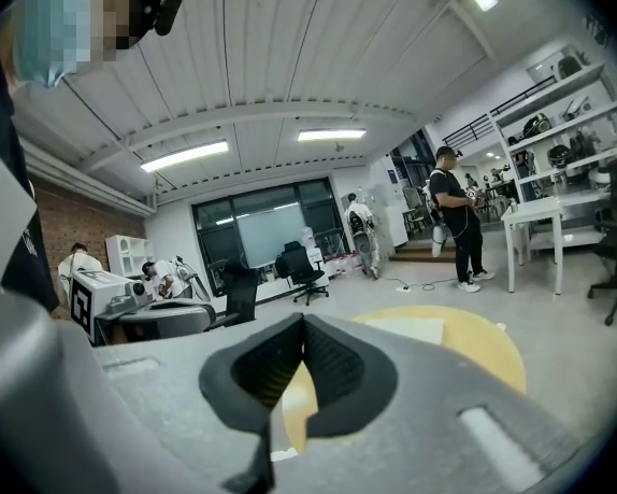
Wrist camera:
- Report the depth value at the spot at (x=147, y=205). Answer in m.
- 2.61 meters from the camera.
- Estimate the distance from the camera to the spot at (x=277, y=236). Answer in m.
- That's 3.93 meters.
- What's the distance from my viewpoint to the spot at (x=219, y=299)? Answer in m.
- The depth is 3.33 meters.
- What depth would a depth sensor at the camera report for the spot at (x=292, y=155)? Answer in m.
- Maybe 3.25 meters.
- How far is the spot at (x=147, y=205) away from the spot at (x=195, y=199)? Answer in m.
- That's roughly 1.12 meters.
